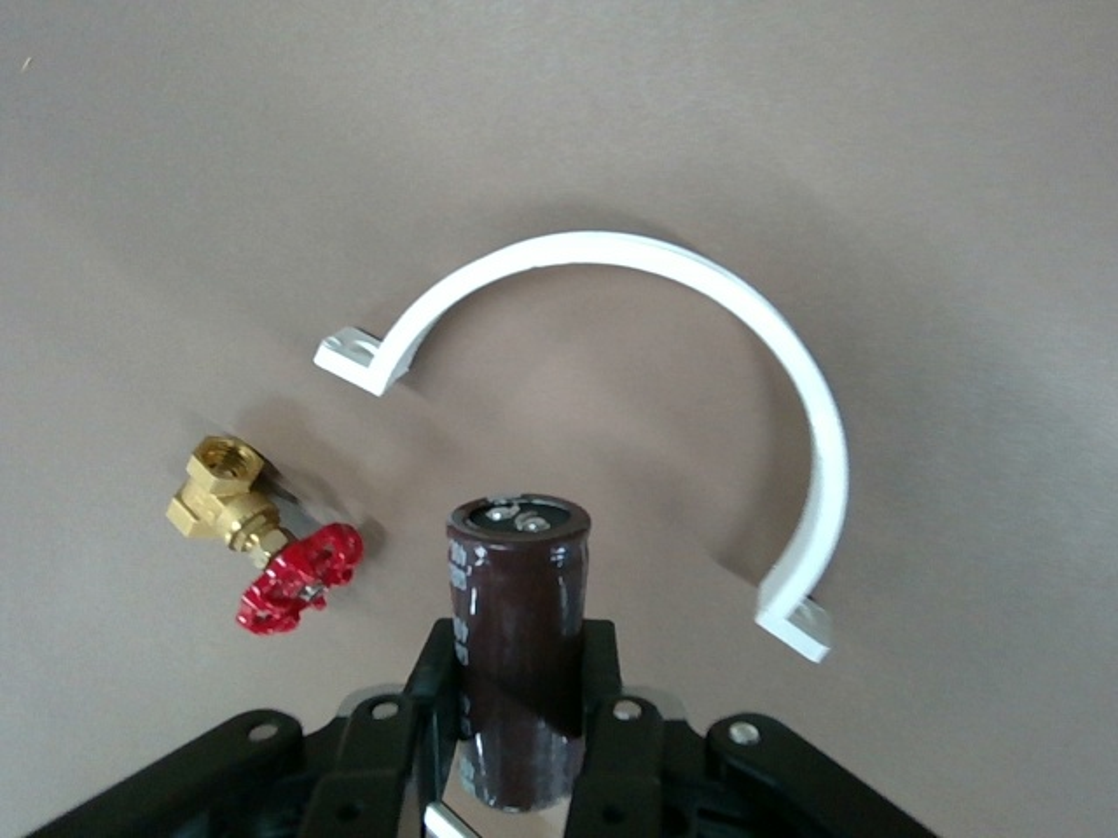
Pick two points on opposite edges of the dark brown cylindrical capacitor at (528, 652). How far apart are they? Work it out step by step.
Physical span ≈ 2.5 cm
Opposite edges: (458, 652), (580, 652)
Apparent span = 580 − 458 = 122 px
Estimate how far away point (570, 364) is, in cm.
23.3
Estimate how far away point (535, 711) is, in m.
0.133
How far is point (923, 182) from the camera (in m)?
0.194
